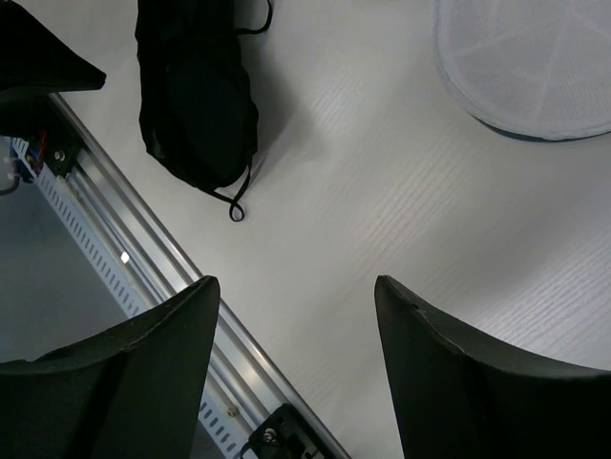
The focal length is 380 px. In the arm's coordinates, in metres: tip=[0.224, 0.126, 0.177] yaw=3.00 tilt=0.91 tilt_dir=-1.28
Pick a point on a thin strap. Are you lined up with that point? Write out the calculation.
Thin strap: at (265, 24)
Where the gripper would land if it went straight down: (397, 245)
Gap right in the picture ≈ -0.123 m
Gap up in the picture ≈ 0.195 m
Picture right, in the arm's axes = (cos(yaw), sin(yaw)) = (cos(3.00), sin(3.00)) = (-0.990, 0.141)
Picture up, in the arm's axes = (-sin(yaw), cos(yaw)) = (-0.141, -0.990)
Move = gap right · picture right + gap up · picture up = -0.123 · (-0.990, 0.141) + 0.195 · (-0.141, -0.990) = (0.094, -0.210) m
Goal = tip + move = (0.224, 0.126) + (0.094, -0.210) = (0.318, -0.084) m
Distance to move = √(0.094² + (-0.210)²) = 0.230 m
Lined up (within 0.02 m)? 0.230 ≥ 0.02, so no
